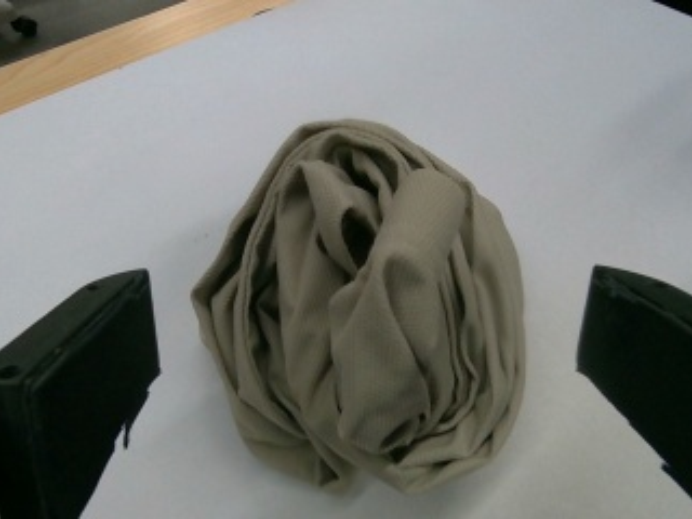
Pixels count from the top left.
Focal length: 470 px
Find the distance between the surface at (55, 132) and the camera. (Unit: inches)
11.4 inches
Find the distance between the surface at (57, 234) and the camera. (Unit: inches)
9.7 inches
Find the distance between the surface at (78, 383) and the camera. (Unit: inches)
2.5 inches
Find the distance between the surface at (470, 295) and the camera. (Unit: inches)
5.7 inches
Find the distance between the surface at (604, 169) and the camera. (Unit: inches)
11.5 inches
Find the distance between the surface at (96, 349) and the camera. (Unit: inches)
2.7 inches
